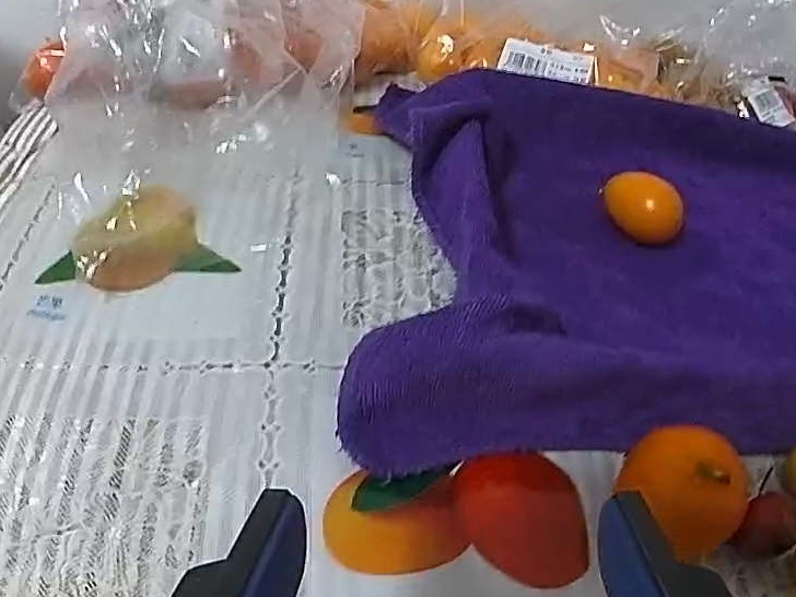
Rotating the image by a half turn, which half holds the large orange at (690, 476), left or right?
(1) left
(2) right
Answer:
1
If the items were numbered upward starting from the bottom of the picture, which of the smooth yellow-orange oval fruit at (647, 210) or the large orange at (690, 476) gets the smaller number?
(1) the smooth yellow-orange oval fruit
(2) the large orange
Answer:
2
Would it be incorrect to say the smooth yellow-orange oval fruit at (647, 210) sits farther from the lens than the large orange at (690, 476)?
(1) yes
(2) no
Answer:
2
After mirroring the image top-to-bottom, which would appear higher, the smooth yellow-orange oval fruit at (647, 210) or the large orange at (690, 476)?
(1) the large orange
(2) the smooth yellow-orange oval fruit
Answer:
1
